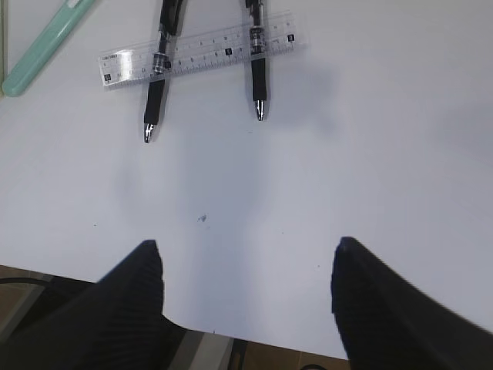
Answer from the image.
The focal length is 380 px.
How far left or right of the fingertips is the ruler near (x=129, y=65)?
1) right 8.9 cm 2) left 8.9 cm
2
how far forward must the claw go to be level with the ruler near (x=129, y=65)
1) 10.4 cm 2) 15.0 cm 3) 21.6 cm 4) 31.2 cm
3
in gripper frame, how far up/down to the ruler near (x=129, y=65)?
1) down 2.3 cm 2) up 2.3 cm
2
